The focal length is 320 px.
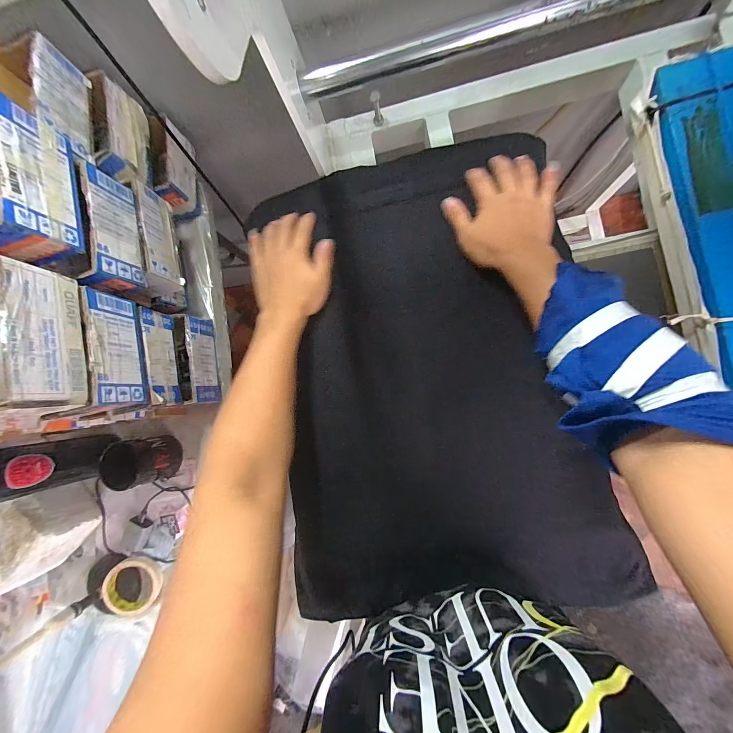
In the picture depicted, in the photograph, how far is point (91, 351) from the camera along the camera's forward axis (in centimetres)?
38.1

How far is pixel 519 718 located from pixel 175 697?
0.676 ft

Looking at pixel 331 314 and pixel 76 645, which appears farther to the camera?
pixel 76 645

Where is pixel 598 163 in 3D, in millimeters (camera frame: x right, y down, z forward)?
(703, -613, 960)

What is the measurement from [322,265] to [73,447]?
64.0 cm

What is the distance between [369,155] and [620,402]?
1.852 ft

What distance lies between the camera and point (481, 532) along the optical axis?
400 mm

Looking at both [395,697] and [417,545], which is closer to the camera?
[395,697]

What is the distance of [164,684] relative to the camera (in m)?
0.182

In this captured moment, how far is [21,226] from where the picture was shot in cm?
33.1

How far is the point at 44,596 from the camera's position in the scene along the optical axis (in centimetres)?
65.2

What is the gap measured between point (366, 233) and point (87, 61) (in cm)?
52.1

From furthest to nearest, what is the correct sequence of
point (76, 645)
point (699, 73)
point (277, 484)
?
point (76, 645)
point (699, 73)
point (277, 484)

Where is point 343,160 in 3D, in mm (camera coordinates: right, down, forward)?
(-43, -378, 583)

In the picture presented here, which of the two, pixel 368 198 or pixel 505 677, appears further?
pixel 368 198

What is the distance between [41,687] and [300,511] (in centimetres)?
71.7

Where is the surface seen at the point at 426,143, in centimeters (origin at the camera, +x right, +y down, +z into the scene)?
(10.9, -40.4, 57.4)

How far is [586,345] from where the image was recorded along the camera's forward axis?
0.887ft

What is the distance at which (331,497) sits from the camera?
0.444 m

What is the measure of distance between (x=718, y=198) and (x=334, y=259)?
17.04 inches

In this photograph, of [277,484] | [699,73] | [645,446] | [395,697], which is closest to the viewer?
[395,697]

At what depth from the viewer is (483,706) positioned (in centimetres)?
21.9

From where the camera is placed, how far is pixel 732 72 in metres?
0.341
